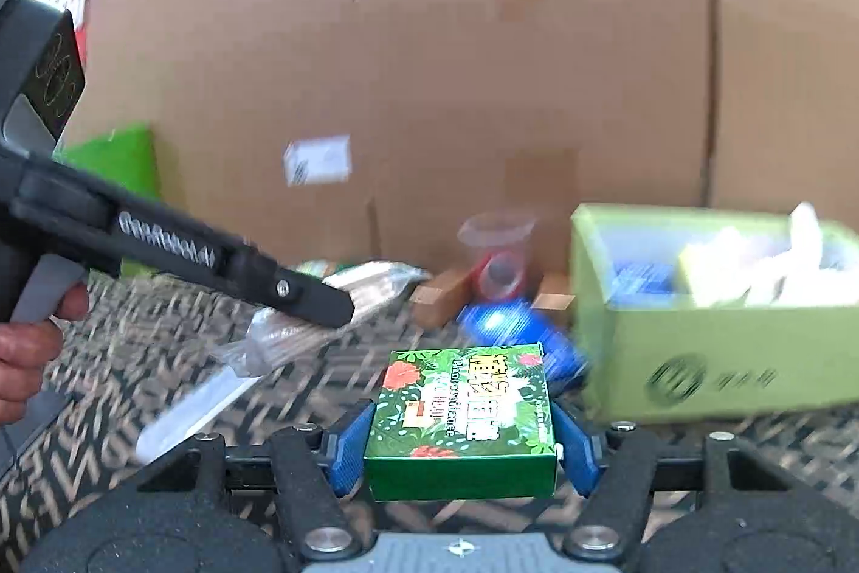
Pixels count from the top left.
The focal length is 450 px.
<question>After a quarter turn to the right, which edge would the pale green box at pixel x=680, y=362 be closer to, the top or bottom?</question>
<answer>bottom</answer>
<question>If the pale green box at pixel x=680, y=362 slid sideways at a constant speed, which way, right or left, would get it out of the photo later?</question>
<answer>left</answer>
